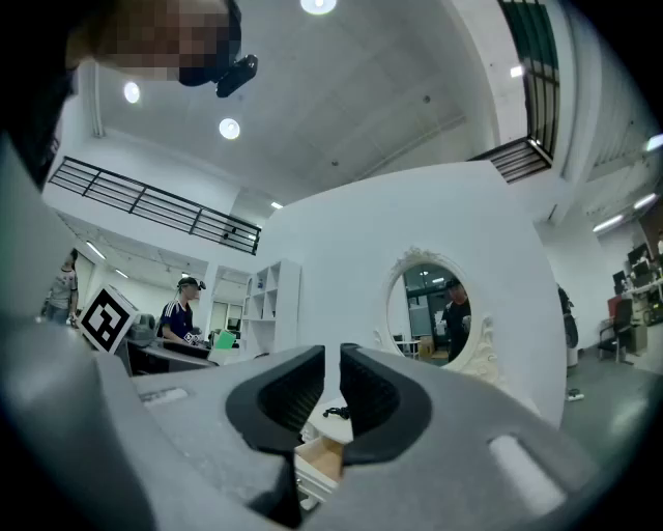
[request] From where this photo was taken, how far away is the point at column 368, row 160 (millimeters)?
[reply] 4415 mm.
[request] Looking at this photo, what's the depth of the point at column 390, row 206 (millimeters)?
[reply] 1125 mm.
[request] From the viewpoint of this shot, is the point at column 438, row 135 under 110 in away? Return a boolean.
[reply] False
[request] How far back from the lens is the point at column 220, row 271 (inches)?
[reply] 127.6 in.
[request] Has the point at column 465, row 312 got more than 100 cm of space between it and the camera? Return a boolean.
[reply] False
